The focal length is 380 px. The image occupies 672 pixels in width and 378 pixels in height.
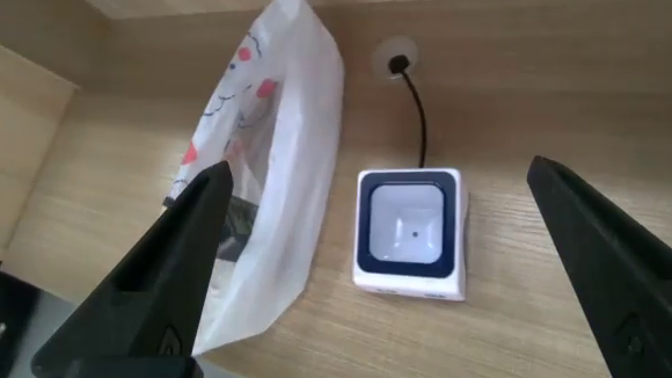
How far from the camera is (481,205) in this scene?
1.198 feet

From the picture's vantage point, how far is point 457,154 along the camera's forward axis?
0.389m

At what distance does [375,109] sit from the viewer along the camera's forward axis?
445 millimetres

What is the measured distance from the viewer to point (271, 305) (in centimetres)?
39.9

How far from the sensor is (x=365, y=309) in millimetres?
374

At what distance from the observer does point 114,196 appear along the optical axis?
1.816 feet

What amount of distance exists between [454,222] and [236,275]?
0.207 metres

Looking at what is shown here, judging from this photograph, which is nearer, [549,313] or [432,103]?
[549,313]

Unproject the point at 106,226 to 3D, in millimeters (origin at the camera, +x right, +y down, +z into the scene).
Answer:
(-324, 53, 540)

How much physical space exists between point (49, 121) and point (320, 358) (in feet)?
2.040

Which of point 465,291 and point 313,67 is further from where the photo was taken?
point 313,67

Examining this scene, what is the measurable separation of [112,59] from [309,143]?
0.473 m

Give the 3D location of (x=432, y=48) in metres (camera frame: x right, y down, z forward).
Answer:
(0.113, -0.165, 0.439)

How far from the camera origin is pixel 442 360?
0.336 meters

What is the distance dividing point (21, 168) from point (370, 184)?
2.047 feet

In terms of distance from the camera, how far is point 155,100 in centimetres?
58.6

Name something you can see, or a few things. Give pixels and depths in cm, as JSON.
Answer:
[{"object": "white plastic shopping bag", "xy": [283, 146], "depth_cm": 37.6}, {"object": "white barcode scanner", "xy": [411, 233], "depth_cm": 32.2}]

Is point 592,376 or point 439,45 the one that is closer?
point 592,376
